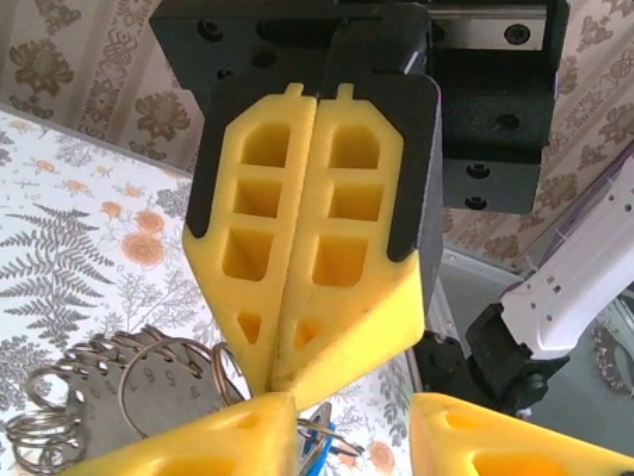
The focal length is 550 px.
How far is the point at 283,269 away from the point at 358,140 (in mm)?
31

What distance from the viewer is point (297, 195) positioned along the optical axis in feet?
0.367

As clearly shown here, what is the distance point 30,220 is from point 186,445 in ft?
1.623

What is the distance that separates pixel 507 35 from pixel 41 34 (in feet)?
2.032

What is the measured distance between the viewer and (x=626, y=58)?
2.201 ft

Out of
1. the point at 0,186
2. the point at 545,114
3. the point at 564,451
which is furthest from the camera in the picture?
the point at 0,186

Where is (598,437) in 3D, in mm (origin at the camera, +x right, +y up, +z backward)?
(366, -260, -696)

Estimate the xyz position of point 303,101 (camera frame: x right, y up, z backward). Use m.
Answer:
(-0.003, 0.029, -0.117)

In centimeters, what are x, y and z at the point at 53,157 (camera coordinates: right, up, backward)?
(-27.2, 8.4, -57.3)

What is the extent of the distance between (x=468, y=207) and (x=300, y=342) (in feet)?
0.273

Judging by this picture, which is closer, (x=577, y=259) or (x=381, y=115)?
(x=381, y=115)

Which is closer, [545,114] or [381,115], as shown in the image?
[381,115]

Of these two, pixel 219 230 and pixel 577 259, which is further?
pixel 577 259

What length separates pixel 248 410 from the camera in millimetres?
84

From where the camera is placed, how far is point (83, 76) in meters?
0.641

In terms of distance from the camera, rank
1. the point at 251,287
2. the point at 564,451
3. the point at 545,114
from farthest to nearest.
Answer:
the point at 545,114, the point at 251,287, the point at 564,451

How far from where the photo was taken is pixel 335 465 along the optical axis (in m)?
0.480

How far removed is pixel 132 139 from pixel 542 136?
64.2 cm

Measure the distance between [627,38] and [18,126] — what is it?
28.28 inches

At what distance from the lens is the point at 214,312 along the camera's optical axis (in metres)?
0.112

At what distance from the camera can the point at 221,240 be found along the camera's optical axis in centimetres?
11.4

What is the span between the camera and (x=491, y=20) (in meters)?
0.124

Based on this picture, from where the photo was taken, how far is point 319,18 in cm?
12.5
